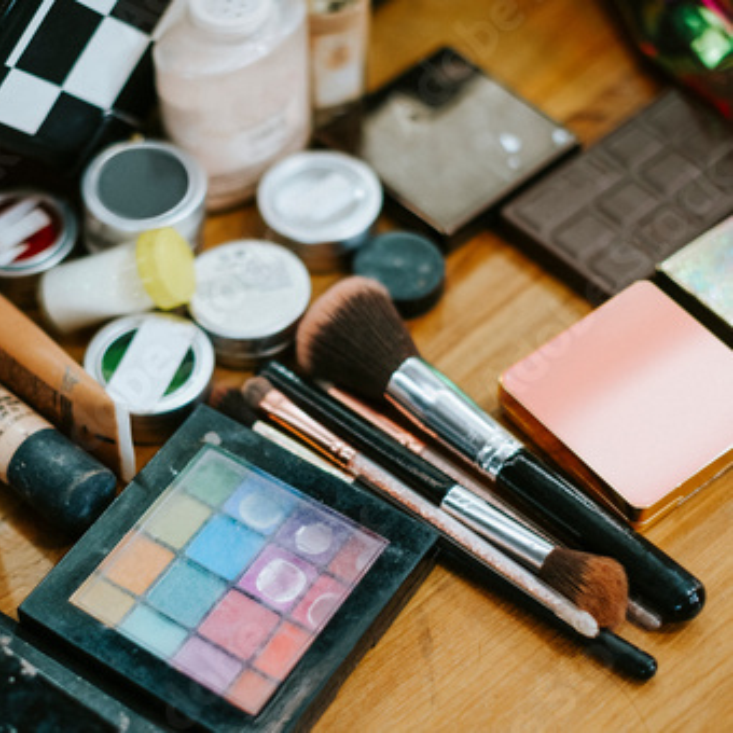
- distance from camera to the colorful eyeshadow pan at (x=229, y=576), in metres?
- 0.612 m or so.
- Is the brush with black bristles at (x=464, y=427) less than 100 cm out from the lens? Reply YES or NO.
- YES
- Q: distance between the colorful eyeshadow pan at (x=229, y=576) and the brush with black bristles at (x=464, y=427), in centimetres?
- 9.5 cm or so.
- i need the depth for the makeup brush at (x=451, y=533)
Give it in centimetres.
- 62.6 cm from the camera.
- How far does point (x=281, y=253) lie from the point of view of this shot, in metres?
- The depth is 0.705 m.
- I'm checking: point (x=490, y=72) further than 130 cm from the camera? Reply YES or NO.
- NO
